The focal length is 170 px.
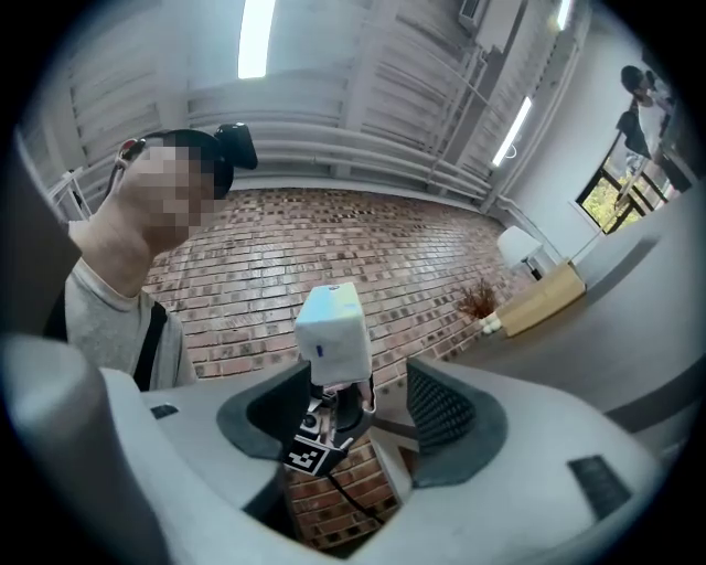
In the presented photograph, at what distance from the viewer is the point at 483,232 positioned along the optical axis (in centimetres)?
192.9

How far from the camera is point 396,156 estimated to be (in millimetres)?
1564

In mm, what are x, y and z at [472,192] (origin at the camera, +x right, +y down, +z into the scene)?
(2017, -1491, 2291)

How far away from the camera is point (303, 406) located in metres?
0.083

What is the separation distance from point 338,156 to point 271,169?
0.729 metres

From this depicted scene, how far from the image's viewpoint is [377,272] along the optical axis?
0.914 metres

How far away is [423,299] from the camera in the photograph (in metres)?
0.875

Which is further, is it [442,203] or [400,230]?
[442,203]

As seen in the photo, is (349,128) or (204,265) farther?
(349,128)

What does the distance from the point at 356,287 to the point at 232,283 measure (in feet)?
1.922

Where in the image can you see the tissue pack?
(330, 330)

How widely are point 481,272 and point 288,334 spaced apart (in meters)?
1.534

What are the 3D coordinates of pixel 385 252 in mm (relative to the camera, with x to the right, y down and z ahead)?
(201, -178, 1042)

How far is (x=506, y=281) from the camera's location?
129.8 centimetres

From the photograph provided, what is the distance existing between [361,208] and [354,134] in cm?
70.6

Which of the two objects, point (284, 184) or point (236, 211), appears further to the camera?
point (284, 184)

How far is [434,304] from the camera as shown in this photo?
2.878ft

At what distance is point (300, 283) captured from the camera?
29.48 inches
